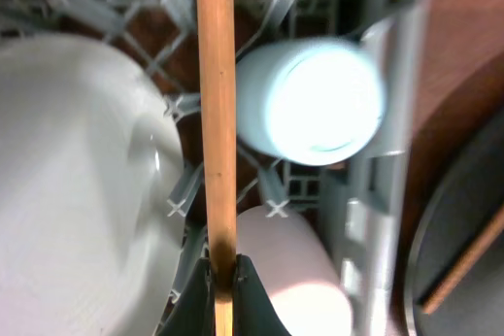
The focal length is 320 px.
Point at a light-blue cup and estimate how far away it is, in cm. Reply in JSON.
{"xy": [311, 91], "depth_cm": 13.8}
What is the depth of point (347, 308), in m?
0.167
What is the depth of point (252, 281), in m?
0.076
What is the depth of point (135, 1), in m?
0.219
